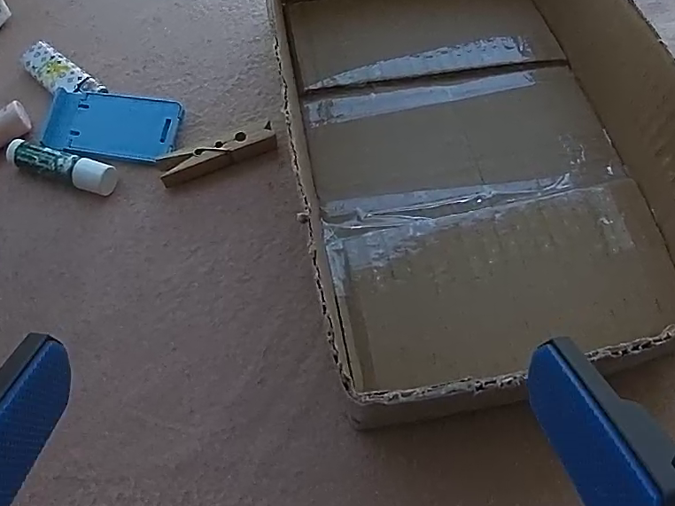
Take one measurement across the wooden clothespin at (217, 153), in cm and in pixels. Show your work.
Actual size: about 5.8 cm
Edge pixels: (160, 173), (274, 134)
Size in the image = sqrt((274 - 160)^2 + (173 - 134)^2) = 120 px
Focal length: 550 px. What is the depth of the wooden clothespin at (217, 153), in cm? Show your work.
Depth = focal length * actual size / size in the image = 550 * 5.8 / 120 = 26.6 cm
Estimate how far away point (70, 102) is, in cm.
28.9
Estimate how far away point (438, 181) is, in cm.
24.6
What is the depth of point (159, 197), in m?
0.261
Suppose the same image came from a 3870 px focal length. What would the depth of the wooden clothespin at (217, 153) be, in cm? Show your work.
Depth = focal length * actual size / size in the image = 3870 * 5.8 / 120 = 187.1 cm
